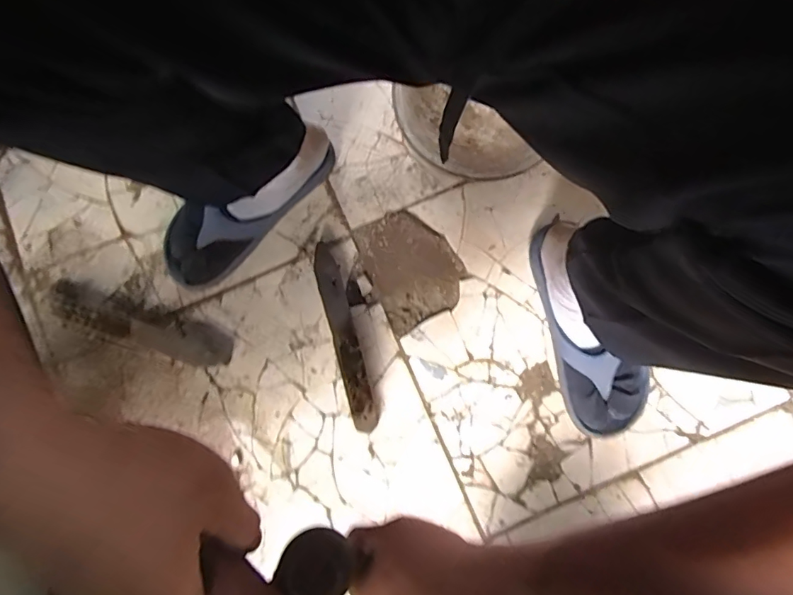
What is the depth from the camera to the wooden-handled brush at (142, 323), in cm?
59.9
